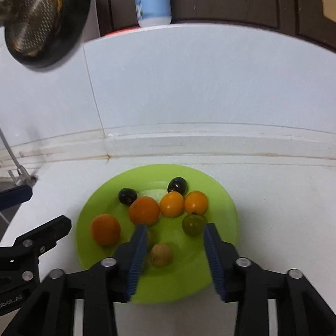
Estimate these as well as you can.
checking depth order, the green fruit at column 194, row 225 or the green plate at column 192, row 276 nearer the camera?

the green plate

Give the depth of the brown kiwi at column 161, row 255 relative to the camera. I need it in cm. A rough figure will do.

18cm

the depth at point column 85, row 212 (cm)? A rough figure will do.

24cm

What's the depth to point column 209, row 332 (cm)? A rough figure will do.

12cm

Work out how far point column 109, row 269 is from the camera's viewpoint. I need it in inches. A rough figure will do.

3in

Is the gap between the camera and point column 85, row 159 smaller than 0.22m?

no

